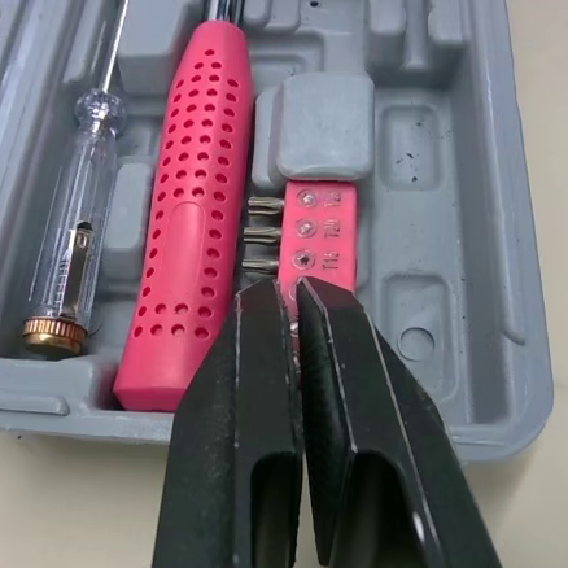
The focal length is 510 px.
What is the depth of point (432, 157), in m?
0.12
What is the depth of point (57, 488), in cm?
10.2
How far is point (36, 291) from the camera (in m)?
0.11
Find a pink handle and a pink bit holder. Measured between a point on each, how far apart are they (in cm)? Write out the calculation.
Pink handle: pixel (186, 234), depth ≈ 10.5 cm
Pink bit holder: pixel (326, 240), depth ≈ 10.4 cm
Offset across the image ≈ 2.9 cm
Depth offset = 10.5 - 10.4 = 0.1 cm
Distance = √(offset across the image² + depth offset²) = √(2.9² + 0.1²) = 2.9 cm
